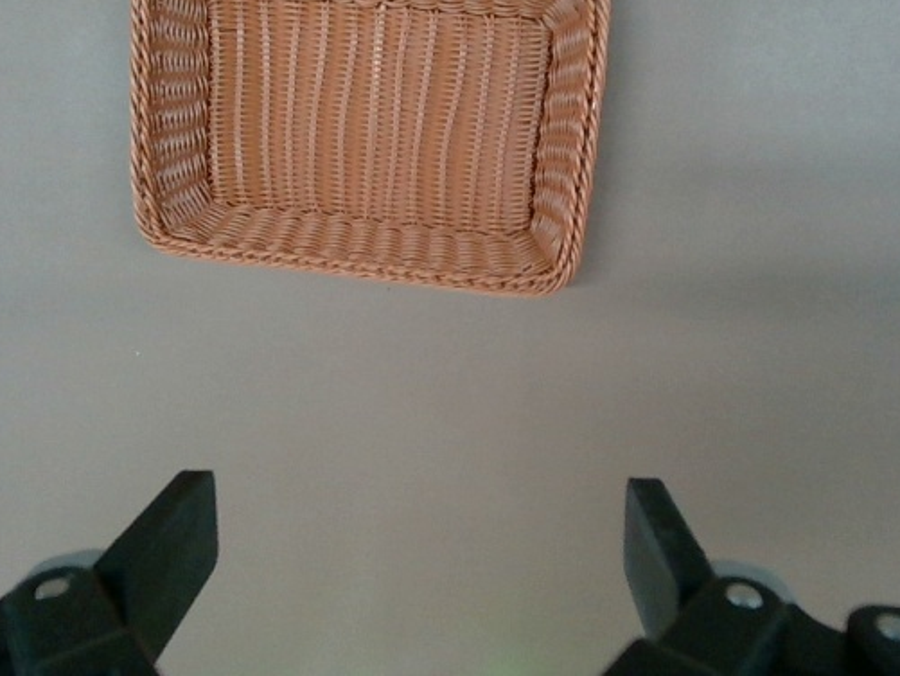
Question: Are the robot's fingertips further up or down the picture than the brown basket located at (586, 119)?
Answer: down

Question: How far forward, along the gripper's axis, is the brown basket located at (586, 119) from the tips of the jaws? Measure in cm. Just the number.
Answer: 35.3

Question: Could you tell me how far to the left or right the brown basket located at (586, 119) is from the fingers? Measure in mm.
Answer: right: 97

